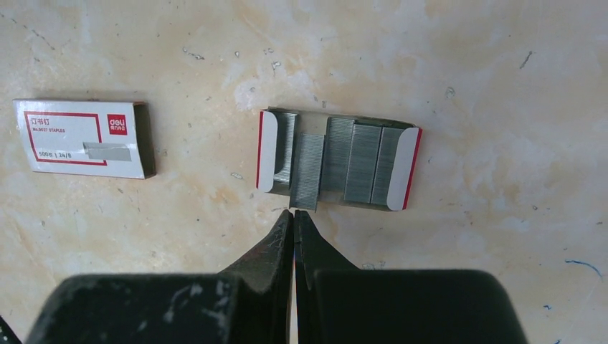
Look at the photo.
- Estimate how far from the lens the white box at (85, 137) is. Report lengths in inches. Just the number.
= 6.1
